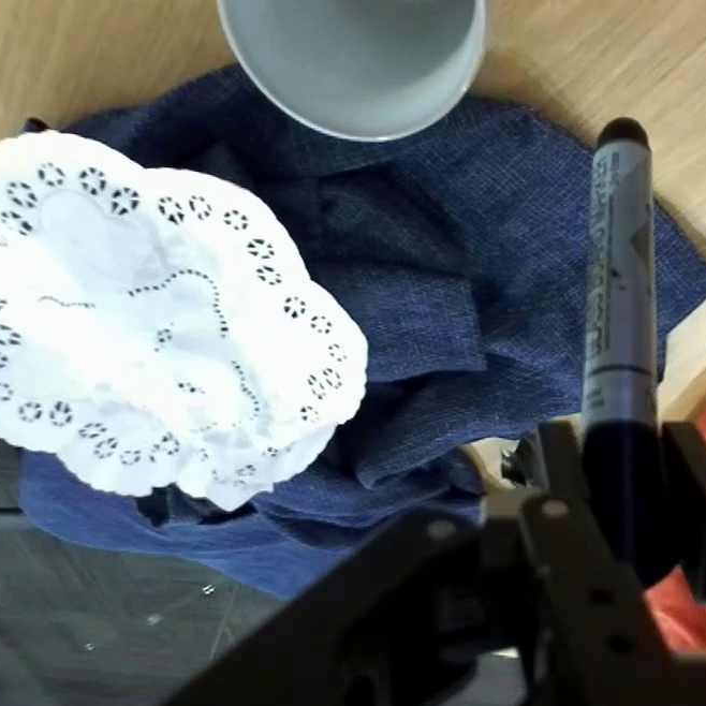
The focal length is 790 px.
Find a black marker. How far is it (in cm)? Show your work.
Location: (619, 425)
Endpoints: (586, 354), (656, 350)
Span in pixels = sqrt((656 - 586)^2 + (354 - 350)^2) = 70 px
True span: about 1.5 cm
Distance = focal length * true span / span in pixels = 790 * 1.5 / 70 = 16.9 cm
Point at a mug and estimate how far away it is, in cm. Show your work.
Location: (362, 62)
Endpoints: (246, 70), (476, 70)
Span in pixels = 476 - 246 = 230 px
True span: about 7.9 cm
Distance = focal length * true span / span in pixels = 790 * 7.9 / 230 = 27.1 cm
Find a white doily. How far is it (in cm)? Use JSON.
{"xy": [157, 355], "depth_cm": 41.5}
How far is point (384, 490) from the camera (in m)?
0.538
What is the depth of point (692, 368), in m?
0.512
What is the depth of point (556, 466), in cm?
14.6
